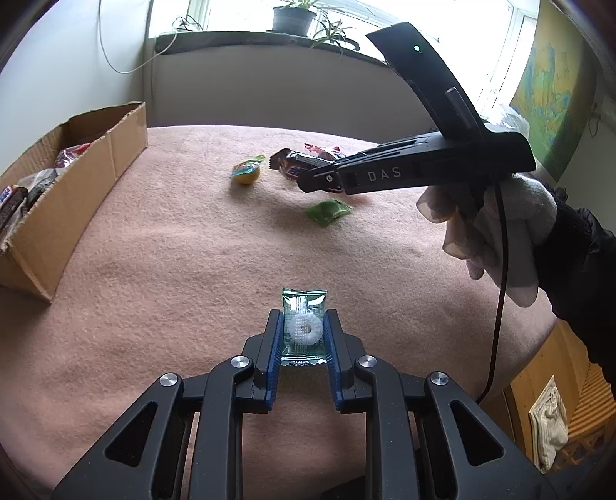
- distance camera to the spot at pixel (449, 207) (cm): 14
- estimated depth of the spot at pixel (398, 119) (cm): 77
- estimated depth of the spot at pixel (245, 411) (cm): 6
